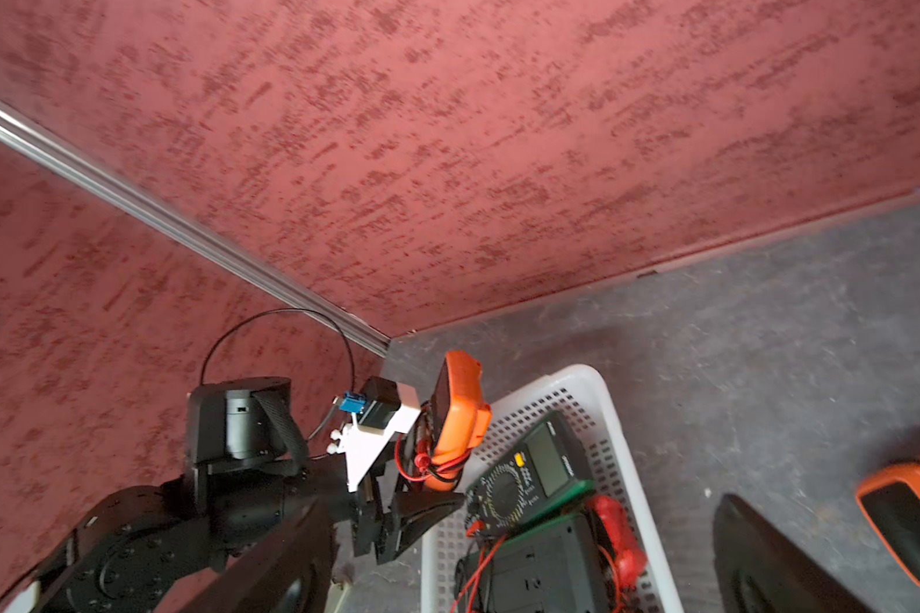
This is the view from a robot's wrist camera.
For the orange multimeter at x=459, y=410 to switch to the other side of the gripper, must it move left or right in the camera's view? right
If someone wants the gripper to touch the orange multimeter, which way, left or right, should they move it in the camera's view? left
